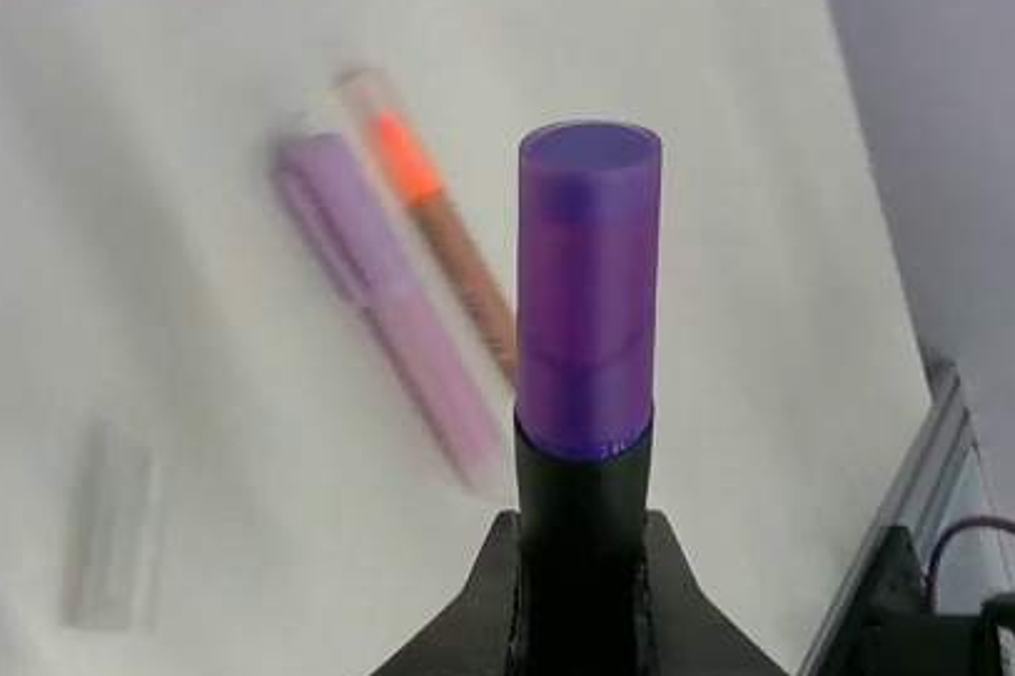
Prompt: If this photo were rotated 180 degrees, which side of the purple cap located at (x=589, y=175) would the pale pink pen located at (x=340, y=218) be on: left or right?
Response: right

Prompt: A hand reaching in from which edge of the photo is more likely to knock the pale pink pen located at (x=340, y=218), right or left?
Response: left

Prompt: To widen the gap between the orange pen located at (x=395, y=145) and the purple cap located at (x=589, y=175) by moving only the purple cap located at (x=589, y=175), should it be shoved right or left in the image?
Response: right

